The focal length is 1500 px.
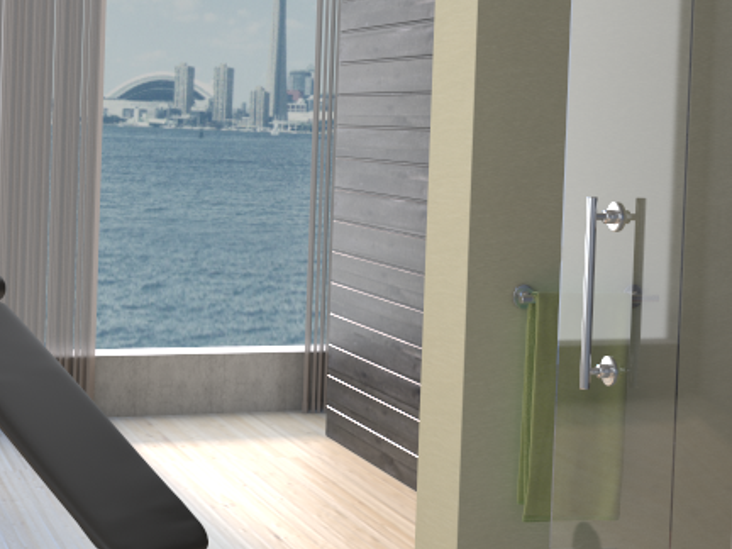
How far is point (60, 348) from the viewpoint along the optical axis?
20.4 feet

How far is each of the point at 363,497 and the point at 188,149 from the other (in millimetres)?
31580

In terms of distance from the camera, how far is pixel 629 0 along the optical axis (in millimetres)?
2281

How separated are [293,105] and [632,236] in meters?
33.8

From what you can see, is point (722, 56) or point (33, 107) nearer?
point (722, 56)

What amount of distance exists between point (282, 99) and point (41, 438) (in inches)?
1256

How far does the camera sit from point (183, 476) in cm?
539

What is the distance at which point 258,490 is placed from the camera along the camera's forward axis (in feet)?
17.2

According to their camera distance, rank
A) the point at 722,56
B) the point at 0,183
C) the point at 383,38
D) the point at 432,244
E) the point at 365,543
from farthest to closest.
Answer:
the point at 0,183 > the point at 383,38 > the point at 365,543 > the point at 432,244 > the point at 722,56

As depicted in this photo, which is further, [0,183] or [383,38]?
[0,183]

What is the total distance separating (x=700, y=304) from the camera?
2110 mm

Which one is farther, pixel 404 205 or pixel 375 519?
pixel 404 205

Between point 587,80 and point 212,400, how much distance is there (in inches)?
172

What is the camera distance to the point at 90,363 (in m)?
6.28

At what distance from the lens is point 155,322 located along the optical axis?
36752 millimetres

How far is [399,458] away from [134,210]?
1250 inches

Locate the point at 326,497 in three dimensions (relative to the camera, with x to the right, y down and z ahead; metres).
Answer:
(-0.13, 0.75, 5.17)

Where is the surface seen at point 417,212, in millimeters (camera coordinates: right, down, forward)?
(182, -218, 5269)

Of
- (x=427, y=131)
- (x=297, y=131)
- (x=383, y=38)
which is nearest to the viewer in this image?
(x=427, y=131)

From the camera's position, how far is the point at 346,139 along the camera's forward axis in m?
5.95

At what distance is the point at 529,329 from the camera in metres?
2.80

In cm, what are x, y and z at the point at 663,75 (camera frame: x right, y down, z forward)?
(44, -29, 219)

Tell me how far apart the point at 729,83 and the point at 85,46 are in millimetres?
4458
